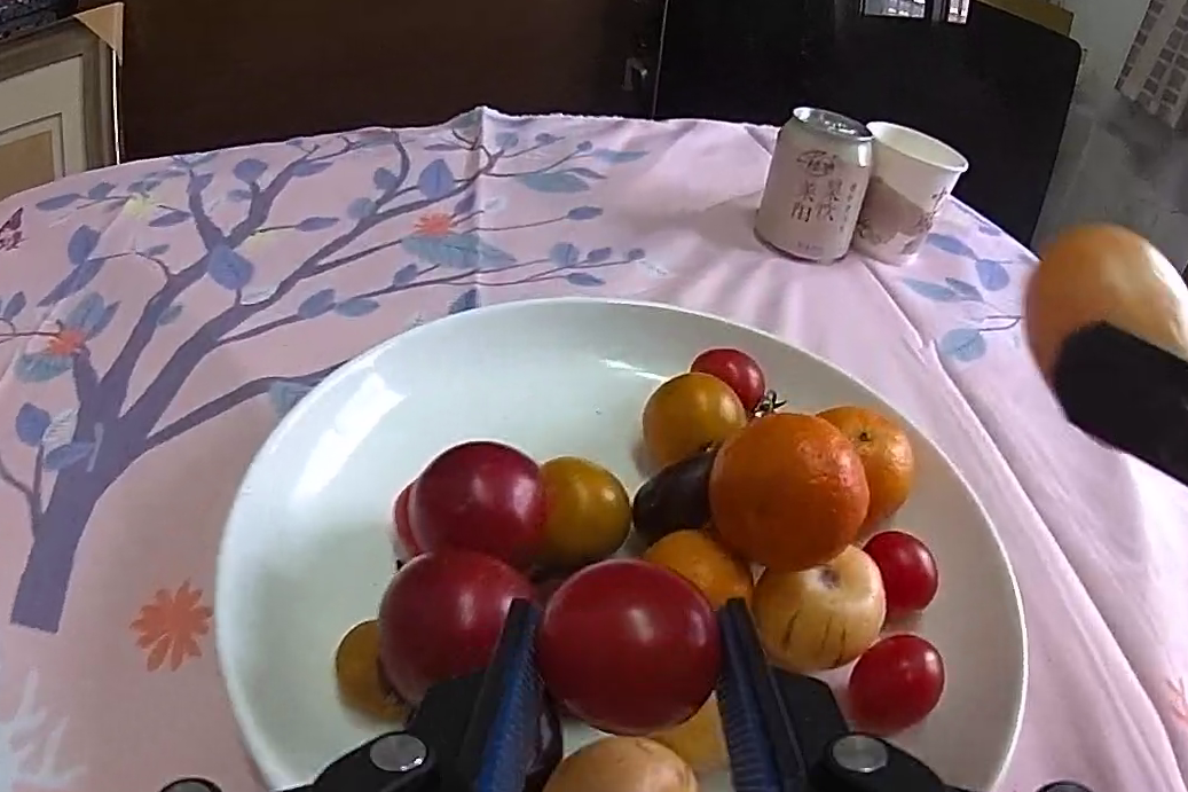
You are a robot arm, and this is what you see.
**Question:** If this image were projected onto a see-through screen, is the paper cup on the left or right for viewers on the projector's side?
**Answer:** Right.

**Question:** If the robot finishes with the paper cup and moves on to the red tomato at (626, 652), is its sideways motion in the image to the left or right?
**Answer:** Left.

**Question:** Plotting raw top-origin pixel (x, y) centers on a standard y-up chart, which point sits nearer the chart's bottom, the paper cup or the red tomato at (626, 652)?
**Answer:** The paper cup.

